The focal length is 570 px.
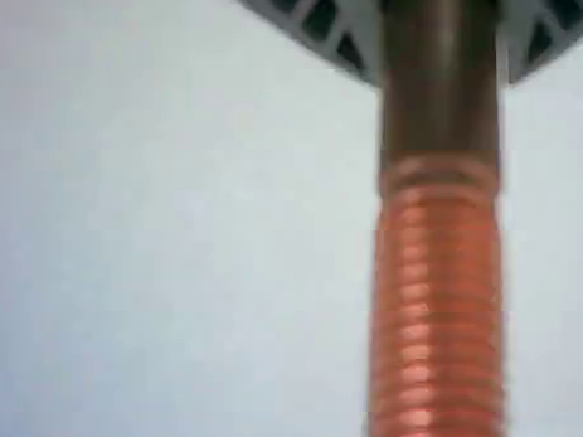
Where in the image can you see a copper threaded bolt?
(438, 330)

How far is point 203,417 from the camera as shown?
0.819ft

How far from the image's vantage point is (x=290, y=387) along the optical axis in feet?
0.791

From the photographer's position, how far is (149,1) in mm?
159

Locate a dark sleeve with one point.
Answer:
[441,102]

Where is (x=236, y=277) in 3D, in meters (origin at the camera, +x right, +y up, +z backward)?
(-0.020, -0.022, -0.212)

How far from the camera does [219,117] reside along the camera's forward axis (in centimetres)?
17.9

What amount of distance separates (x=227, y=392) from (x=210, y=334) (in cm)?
3.1

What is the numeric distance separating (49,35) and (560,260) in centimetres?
18.7

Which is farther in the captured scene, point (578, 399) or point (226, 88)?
point (578, 399)

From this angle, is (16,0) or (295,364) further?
(295,364)

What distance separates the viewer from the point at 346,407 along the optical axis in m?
0.247

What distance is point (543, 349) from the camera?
0.232 m

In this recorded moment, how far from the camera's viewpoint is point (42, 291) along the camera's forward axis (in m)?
0.213

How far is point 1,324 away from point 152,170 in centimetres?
9.2

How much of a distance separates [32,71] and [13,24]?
0.014 meters

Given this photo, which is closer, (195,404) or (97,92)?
(97,92)

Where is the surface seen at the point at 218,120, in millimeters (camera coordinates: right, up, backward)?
(-23, 31, -179)

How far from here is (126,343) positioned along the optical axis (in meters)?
0.227
